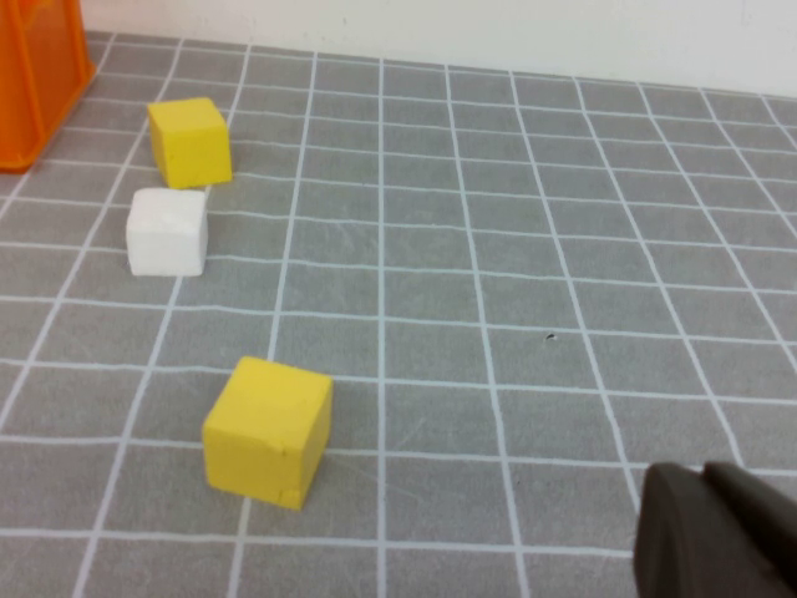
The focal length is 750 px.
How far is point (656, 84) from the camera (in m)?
0.59
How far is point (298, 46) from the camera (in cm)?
56.5
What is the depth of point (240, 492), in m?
0.27
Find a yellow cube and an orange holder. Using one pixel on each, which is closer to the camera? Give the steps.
Yellow cube: at (267, 424), depth ≈ 25.1 cm
Orange holder: at (45, 67), depth ≈ 40.9 cm
Comparison: 25.1 < 40.9
Closer: yellow cube
